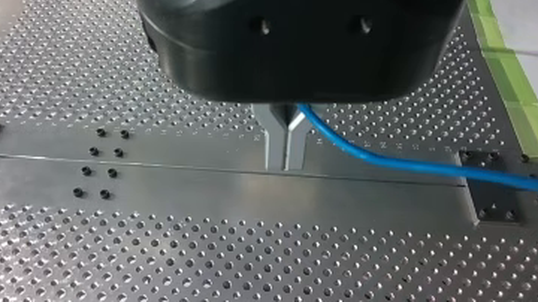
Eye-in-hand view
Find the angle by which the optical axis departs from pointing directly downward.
About 39°
